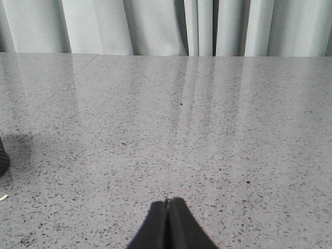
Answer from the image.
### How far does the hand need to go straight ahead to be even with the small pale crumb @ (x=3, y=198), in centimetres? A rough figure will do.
11 cm

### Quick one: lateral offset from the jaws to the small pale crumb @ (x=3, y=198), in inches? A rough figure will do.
Left 5 in

